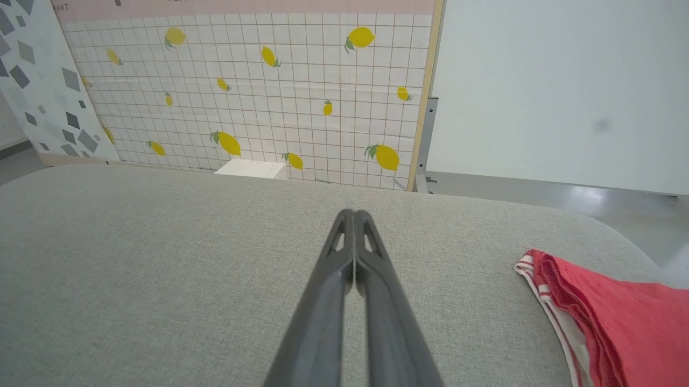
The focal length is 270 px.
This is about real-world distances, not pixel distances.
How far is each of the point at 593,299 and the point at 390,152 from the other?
0.720 m

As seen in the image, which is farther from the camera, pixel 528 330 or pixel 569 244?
pixel 569 244

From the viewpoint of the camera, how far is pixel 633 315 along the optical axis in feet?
0.679

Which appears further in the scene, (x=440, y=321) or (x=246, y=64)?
(x=246, y=64)

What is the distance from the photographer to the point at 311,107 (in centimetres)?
86.9

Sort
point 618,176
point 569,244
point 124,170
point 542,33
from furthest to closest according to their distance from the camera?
point 618,176, point 542,33, point 124,170, point 569,244

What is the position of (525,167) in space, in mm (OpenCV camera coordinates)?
(682, -96, 1008)

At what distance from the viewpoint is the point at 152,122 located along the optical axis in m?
1.022

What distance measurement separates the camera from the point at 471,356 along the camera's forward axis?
20.7 centimetres

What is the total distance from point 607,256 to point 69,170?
2.928ft

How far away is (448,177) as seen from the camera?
1118 millimetres

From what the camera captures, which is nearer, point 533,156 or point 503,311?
point 503,311

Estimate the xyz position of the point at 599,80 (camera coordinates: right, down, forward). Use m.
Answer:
(0.803, -0.357, 0.815)

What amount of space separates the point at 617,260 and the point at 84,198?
29.15 inches

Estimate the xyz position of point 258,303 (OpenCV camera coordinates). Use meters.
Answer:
(-0.080, 0.102, 0.244)

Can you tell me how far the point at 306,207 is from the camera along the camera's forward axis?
38.2 centimetres

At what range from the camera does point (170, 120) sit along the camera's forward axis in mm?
1003

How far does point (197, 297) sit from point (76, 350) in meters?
0.097

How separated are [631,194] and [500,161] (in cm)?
59.2

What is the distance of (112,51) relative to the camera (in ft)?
2.941

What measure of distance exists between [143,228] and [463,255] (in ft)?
1.281

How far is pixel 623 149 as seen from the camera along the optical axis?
0.902m

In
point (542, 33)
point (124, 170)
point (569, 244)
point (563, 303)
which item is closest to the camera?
point (563, 303)
